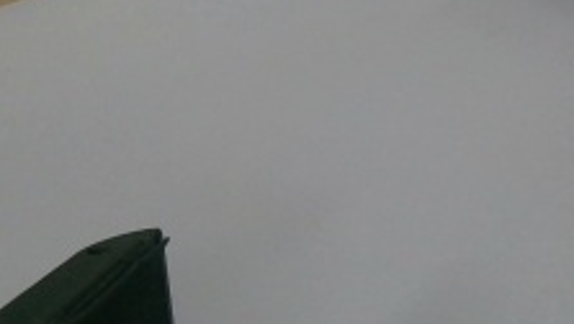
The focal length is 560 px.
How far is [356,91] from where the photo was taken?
283mm

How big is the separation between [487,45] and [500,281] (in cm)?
16.4

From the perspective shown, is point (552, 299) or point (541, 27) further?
point (541, 27)

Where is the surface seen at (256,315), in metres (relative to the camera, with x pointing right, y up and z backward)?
(-0.010, -0.052, -0.191)

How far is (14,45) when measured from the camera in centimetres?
33.4

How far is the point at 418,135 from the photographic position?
255 mm

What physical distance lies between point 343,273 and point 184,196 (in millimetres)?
76

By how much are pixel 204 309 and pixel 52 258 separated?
63 millimetres

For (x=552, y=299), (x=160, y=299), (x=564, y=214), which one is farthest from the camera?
(x=564, y=214)

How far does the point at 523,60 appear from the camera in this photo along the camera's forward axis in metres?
0.29

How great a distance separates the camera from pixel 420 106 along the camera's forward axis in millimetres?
270

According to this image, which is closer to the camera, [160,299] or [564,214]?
[160,299]

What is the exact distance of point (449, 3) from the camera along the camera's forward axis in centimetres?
34.5

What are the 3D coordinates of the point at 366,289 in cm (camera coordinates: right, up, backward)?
(2.8, -4.5, -19.4)

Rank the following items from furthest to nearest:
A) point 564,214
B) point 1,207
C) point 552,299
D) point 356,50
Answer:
point 356,50
point 1,207
point 564,214
point 552,299

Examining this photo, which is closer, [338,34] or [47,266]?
[47,266]

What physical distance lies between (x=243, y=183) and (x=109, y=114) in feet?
0.27

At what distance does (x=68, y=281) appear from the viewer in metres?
0.08

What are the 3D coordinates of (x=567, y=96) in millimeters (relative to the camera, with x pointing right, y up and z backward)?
(142, 34, -269)

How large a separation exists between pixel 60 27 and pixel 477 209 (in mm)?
257

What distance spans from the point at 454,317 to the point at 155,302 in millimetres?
126

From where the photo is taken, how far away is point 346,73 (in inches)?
11.65

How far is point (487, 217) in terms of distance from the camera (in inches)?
8.43
